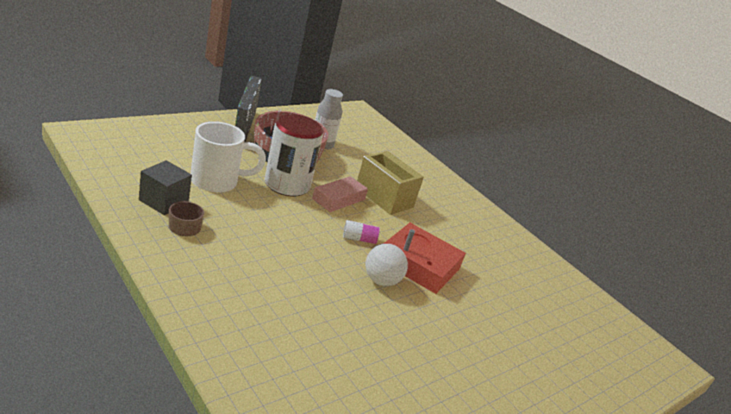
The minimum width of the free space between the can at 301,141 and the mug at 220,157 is 0.8 centimeters.
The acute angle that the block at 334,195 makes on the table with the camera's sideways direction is 46 deg.
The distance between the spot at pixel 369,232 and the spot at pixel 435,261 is 10.7 centimeters.
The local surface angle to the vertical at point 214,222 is 90 deg.
